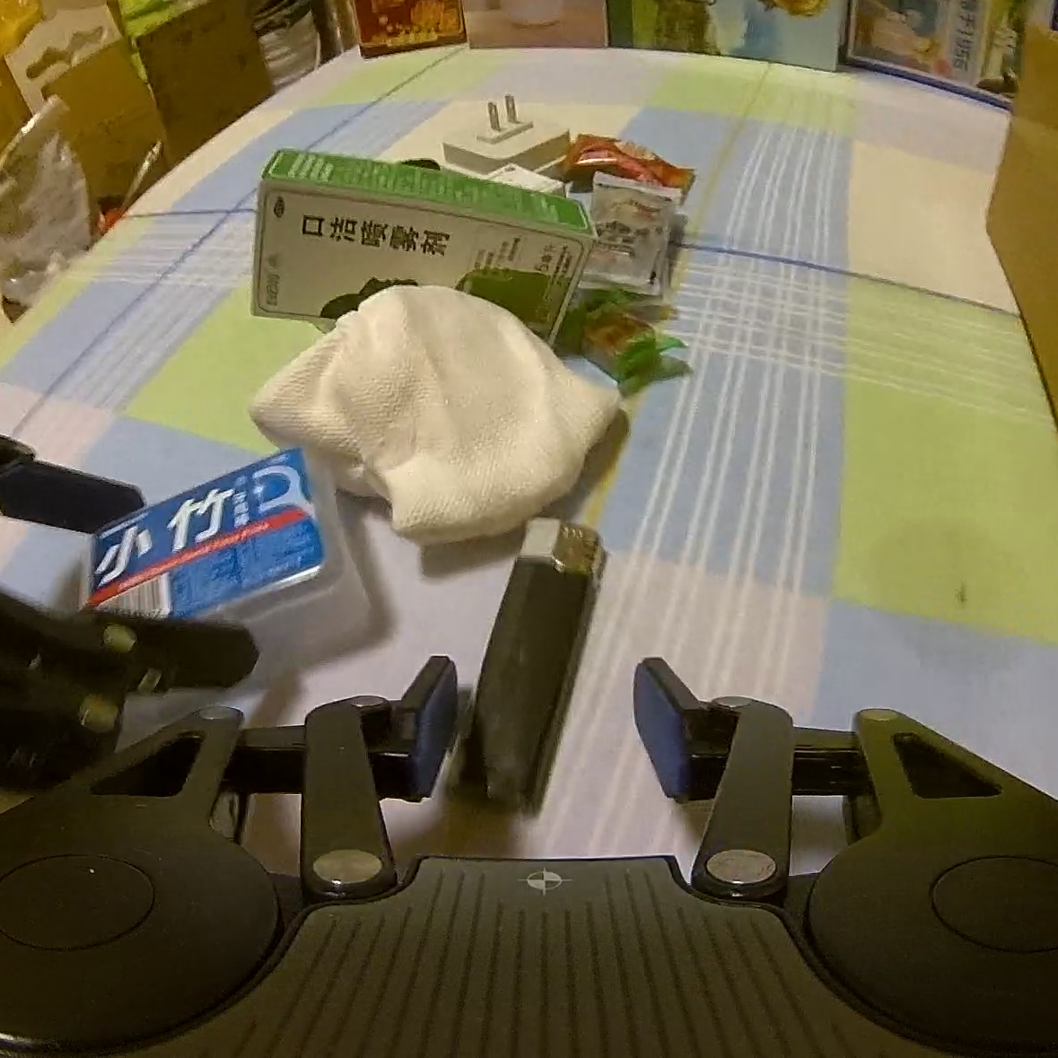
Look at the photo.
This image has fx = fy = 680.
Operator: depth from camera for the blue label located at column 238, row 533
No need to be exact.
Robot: 17cm.
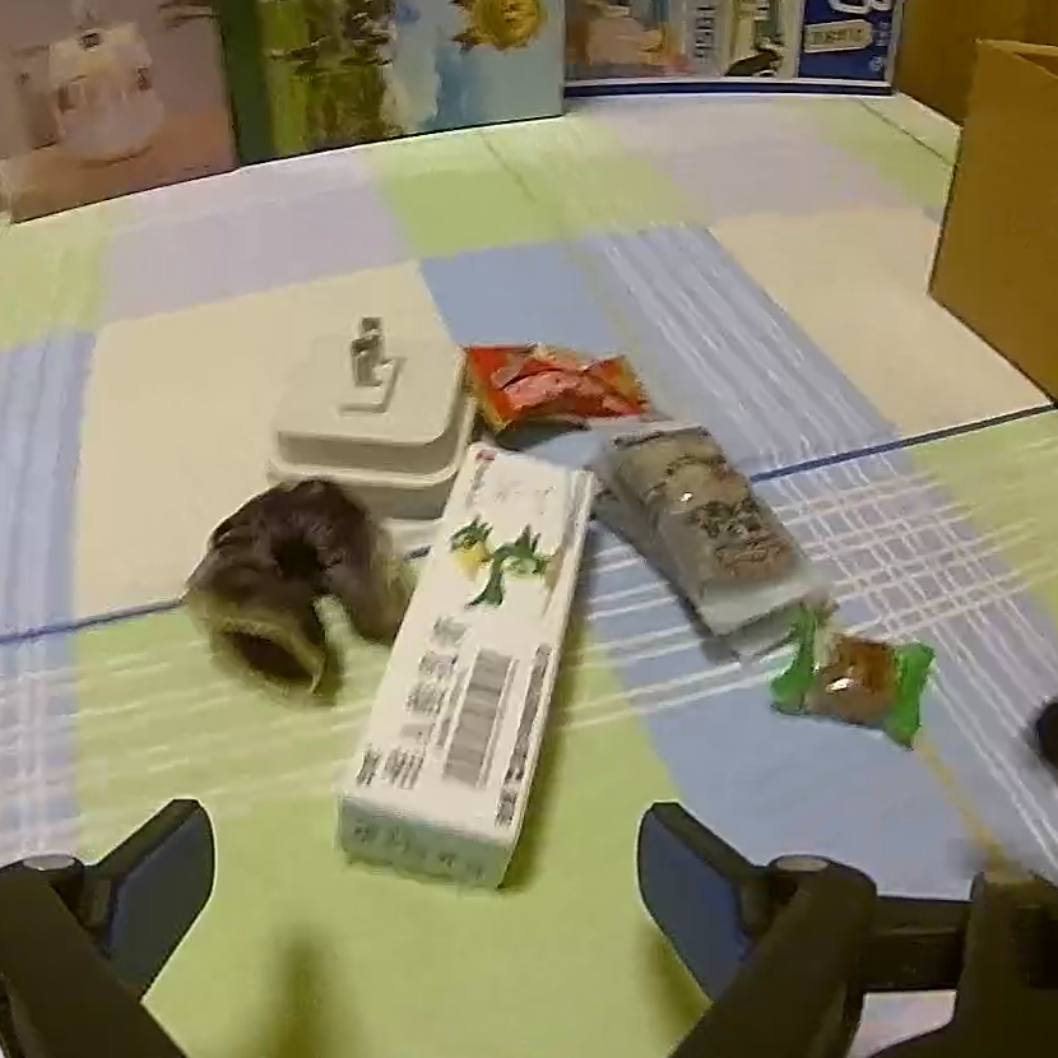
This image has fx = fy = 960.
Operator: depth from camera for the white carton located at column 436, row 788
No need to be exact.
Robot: 20cm.
